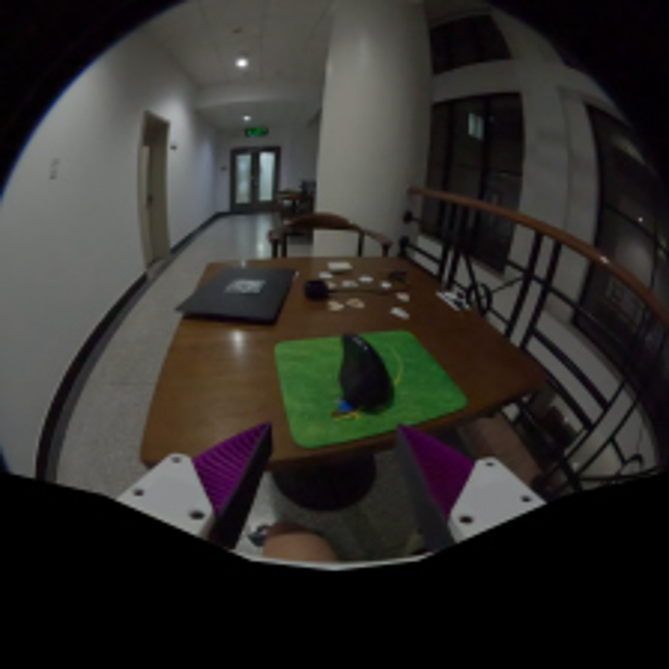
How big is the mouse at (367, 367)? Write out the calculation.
Actual size ≈ 8.3 cm
Endpoints: (367, 341), (367, 407)
Apparent size = 407 − 341 = 66 px
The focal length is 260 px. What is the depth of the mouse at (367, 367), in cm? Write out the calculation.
Distance from the camera = focal length × actual size / apparent size = 260 × 8.3 / 66 = 32.7 cm
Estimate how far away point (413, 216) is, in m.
1.67
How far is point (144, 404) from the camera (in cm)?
103.8
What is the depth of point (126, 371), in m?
1.20
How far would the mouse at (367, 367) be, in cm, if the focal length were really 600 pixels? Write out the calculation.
Distance from the camera = focal length × actual size / apparent size = 600 × 8.3 / 66 = 75.5 cm
